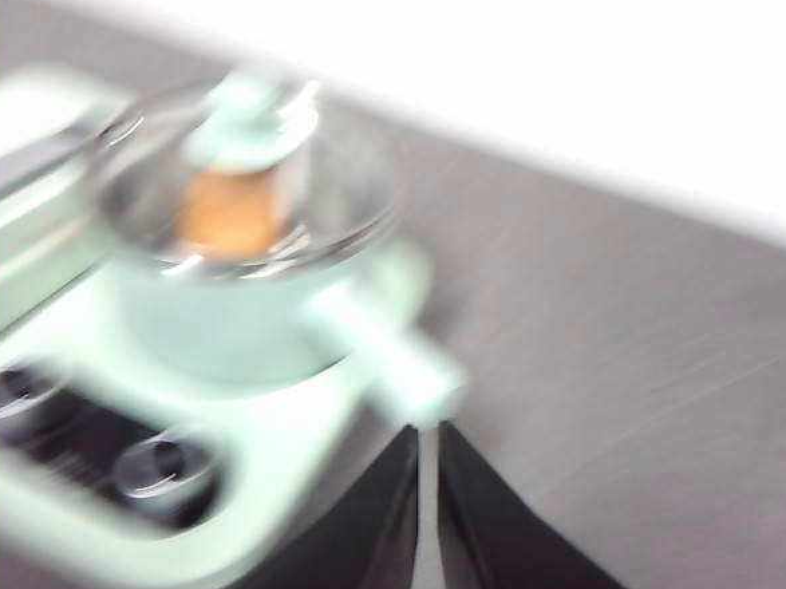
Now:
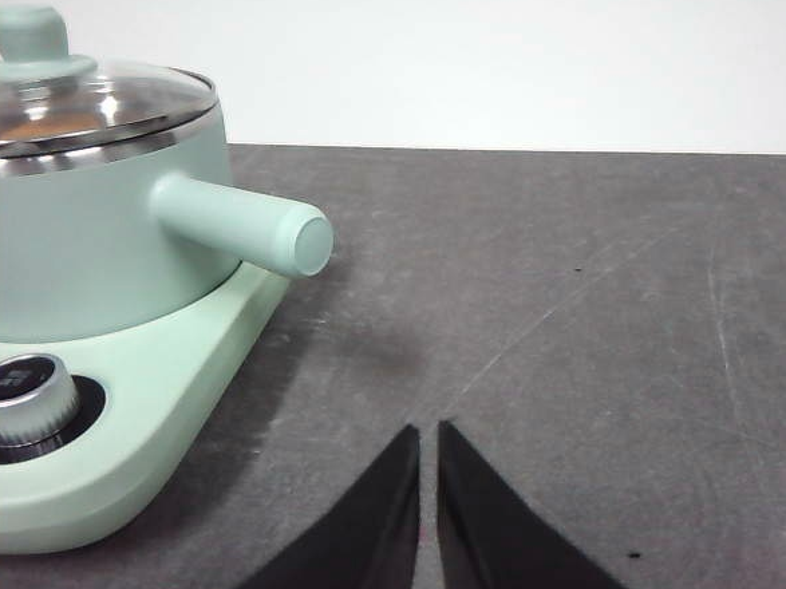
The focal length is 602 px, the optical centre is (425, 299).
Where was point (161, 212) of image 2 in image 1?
[316, 314]
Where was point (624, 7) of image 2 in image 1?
out of view
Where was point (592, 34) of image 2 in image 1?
[772, 102]
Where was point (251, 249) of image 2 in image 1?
[387, 392]
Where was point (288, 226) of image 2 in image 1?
[425, 393]
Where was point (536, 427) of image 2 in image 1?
hidden
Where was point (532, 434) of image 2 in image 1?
hidden
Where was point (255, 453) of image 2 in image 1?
hidden
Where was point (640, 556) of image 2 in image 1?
out of view
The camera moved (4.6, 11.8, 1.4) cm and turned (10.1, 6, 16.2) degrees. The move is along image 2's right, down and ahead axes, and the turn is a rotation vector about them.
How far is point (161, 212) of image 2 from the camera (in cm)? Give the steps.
Same point in image 1: (316, 314)
Lens distortion: small
Corrected for the turn = (316, 314) rotated by (-10.1, -6, -16.2) degrees = (271, 463)
Parallax in y = 463 − 212 = 251 px
Pixels from centre = 463 − 299 = 164 px
Depth = (focal length × move down − pixels from centre × move ahead) / parallax = (602 × 11.8 − 164 × 1.4) / 251 = (7103.6 − 229.6) / 251 = 6874 / 251 = 27.4 cm
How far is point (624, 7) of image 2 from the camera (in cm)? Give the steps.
Same point in image 1: out of view, so can't triangulate
Estimated depth ≈ 62.4 cm
